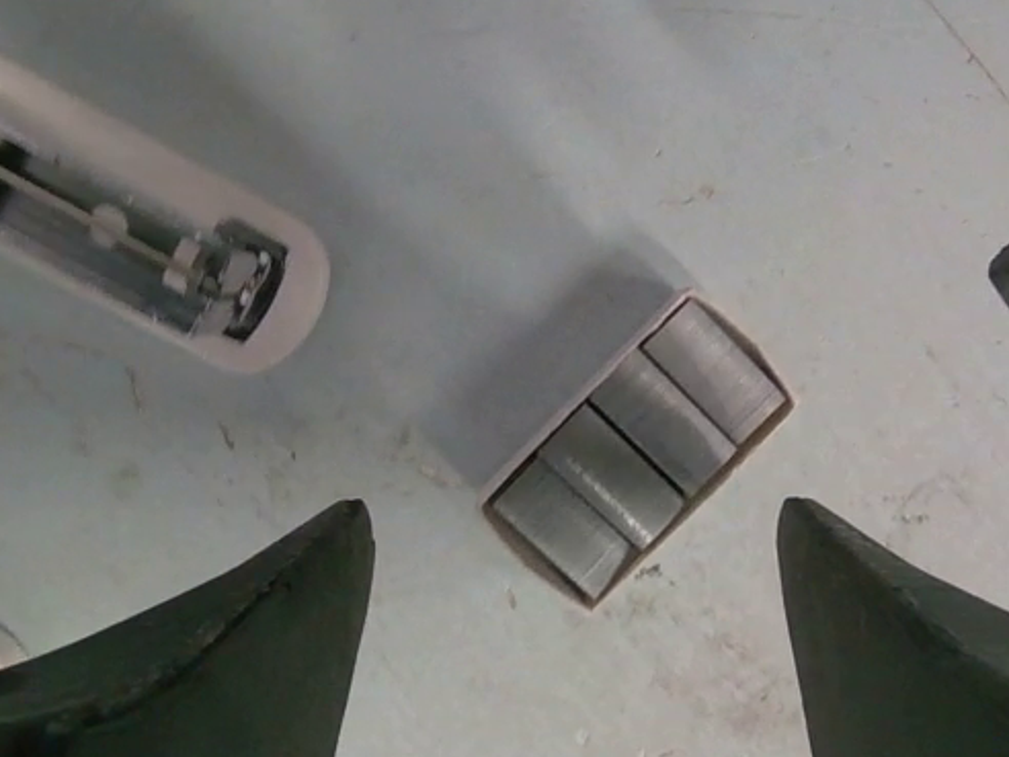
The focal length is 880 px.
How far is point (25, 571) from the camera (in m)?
0.167
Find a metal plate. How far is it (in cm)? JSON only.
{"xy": [638, 399], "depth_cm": 15.7}
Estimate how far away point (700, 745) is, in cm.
18.3
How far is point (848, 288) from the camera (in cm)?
17.0
